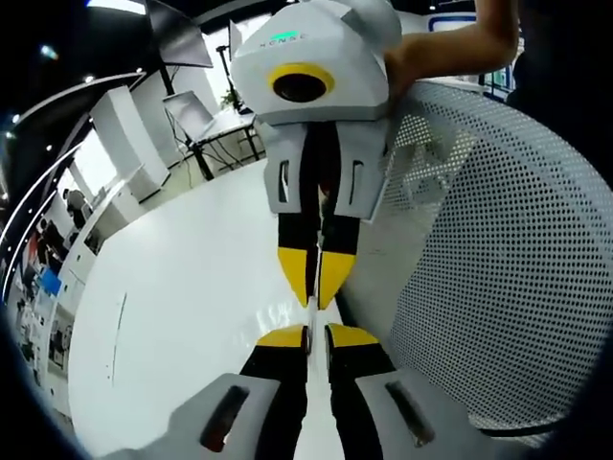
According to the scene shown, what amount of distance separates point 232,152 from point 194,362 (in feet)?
9.323

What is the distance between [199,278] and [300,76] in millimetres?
413

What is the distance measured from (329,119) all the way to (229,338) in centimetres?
31.5

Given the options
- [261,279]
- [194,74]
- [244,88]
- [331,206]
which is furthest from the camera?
[194,74]

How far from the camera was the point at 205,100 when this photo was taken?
3182 mm

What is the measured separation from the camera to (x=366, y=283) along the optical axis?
27.9 cm

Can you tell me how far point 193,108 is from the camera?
0.707 meters

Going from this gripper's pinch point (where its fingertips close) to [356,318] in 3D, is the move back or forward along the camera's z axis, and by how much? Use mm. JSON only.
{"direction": "forward", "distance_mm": 130}

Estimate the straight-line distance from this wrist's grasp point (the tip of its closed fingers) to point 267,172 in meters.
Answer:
0.093

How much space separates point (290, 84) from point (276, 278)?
300mm

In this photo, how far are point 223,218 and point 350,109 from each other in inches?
18.59

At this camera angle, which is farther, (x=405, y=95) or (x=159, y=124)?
(x=159, y=124)

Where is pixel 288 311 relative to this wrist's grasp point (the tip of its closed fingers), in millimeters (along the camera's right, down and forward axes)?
(-32, 69, 156)

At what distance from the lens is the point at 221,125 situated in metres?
0.745

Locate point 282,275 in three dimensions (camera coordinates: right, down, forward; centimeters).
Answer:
(-5.0, 7.5, 32.9)

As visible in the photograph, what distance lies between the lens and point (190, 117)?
660 mm

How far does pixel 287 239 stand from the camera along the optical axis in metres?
0.133

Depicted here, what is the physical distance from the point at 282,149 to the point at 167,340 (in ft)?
1.306

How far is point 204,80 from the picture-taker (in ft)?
9.424

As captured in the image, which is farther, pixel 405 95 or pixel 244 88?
pixel 405 95

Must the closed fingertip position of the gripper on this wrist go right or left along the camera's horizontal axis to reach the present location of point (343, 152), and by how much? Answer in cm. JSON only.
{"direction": "right", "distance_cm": 2.1}

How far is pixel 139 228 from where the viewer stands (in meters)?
0.629

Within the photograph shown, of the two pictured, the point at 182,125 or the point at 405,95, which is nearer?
the point at 405,95

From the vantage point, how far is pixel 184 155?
12.928ft

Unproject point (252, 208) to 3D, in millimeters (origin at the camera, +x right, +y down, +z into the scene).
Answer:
(-147, -54, 485)

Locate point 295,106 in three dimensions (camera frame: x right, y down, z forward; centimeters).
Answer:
(-0.8, -6.0, 8.5)

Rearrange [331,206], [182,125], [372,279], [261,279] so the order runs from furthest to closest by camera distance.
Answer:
[182,125] → [261,279] → [372,279] → [331,206]
